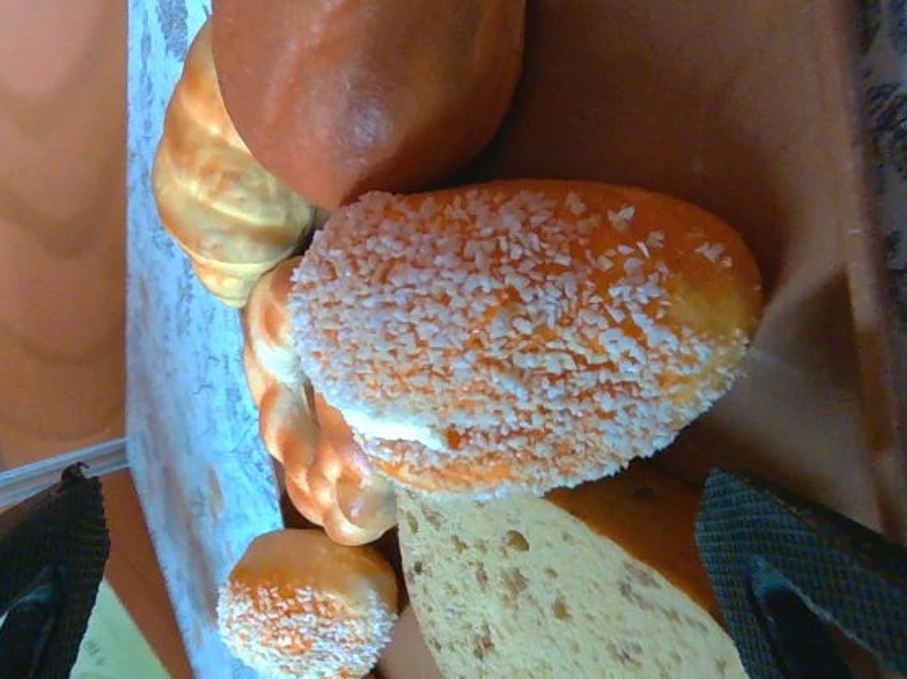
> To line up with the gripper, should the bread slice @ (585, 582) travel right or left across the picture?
left
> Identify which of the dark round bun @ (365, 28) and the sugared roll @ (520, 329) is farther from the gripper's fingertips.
dark round bun
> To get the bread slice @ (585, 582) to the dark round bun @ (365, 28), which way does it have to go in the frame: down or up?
up
